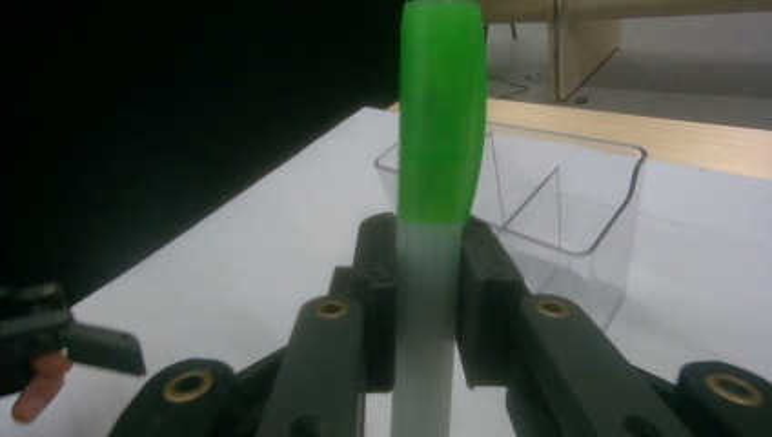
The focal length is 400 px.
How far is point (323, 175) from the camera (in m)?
0.448
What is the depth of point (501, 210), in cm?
26.2
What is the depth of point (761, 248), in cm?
23.5
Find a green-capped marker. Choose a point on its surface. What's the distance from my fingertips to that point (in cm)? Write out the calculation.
Where the fingertips would meet: at (416, 241), depth ~ 11.2 cm
Green-capped marker: at (443, 44), depth ~ 6.8 cm
Ahead = object depth - fingertip depth = 6.8 - 11.2 = -4.4 cm
Right of the fingertips ~ 0.1 cm
Down from the fingertips ~ -3.7 cm
Total distance = sqrt(ahead**2 + right**2 + down**2) = sqrt((-4.4)**2 + 0.1**2 + (-3.7)**2) = 5.7 cm
